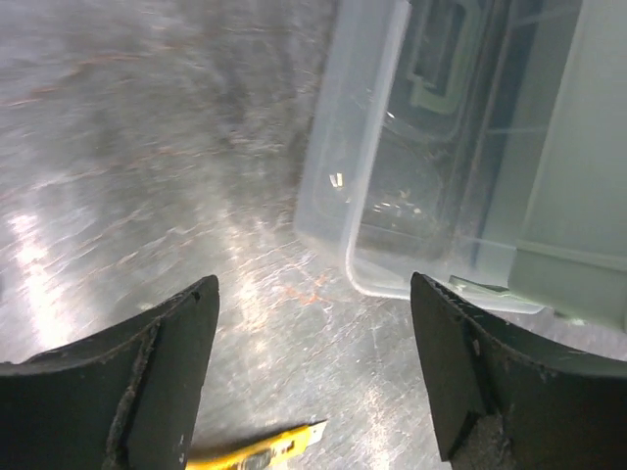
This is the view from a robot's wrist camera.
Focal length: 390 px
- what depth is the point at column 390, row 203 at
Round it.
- 36 centimeters
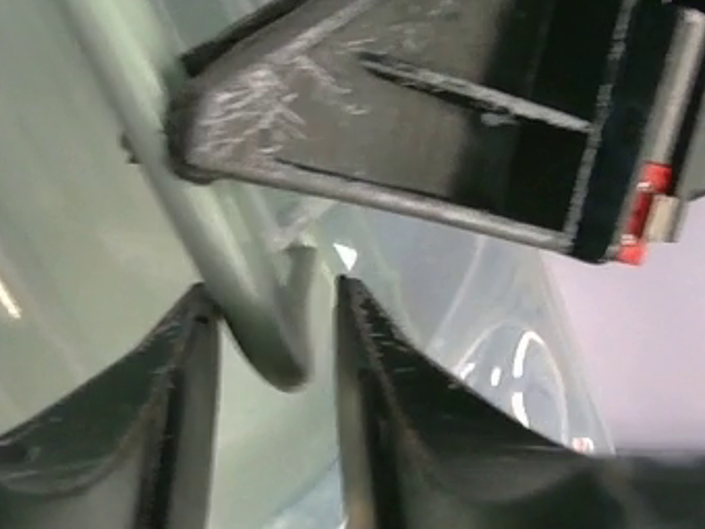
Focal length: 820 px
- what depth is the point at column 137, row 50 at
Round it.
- 12 centimeters
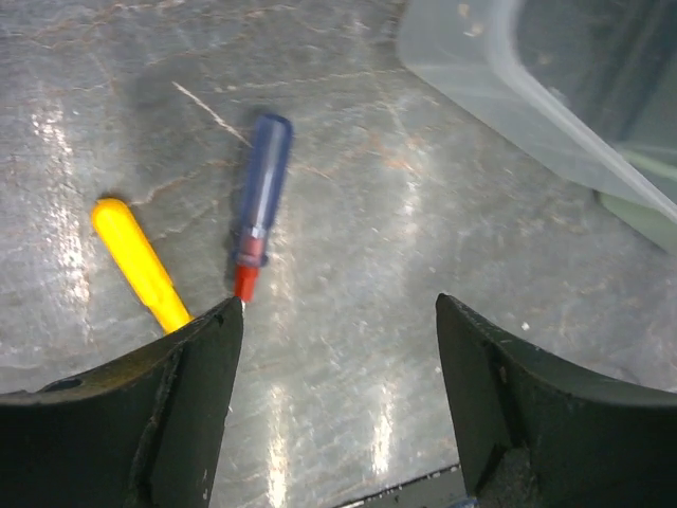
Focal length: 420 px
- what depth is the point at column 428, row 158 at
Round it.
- 27 centimeters
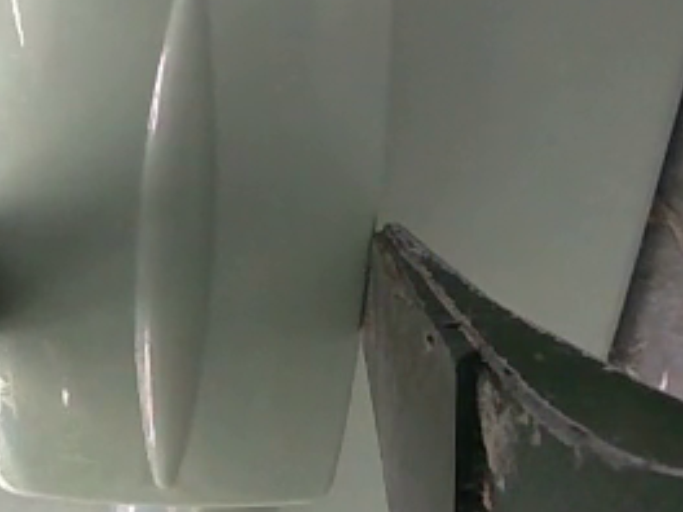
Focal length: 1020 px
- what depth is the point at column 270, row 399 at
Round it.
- 15 centimeters
